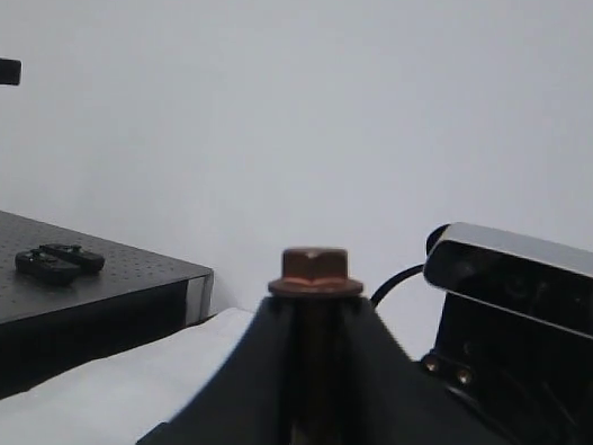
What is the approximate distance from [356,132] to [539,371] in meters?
0.603

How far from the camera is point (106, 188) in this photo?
38.51 inches

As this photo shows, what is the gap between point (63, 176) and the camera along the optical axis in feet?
3.331

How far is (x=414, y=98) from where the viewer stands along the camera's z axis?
2.430ft

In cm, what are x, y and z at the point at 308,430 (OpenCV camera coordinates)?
(0.2, 3.9, 10.8)

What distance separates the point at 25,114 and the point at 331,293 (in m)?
1.074

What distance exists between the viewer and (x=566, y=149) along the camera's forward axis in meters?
0.673

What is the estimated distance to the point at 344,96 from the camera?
77.9 cm

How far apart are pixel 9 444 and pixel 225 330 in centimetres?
34.7

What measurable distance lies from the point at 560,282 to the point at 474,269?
0.028m

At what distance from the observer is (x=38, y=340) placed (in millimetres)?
613

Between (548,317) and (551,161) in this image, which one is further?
(551,161)

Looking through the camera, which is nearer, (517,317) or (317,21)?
(517,317)

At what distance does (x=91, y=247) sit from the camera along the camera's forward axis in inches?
36.43

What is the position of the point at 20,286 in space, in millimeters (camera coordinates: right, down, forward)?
(-327, 75, 680)

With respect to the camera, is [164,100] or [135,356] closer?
[135,356]

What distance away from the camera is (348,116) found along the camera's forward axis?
0.781 metres
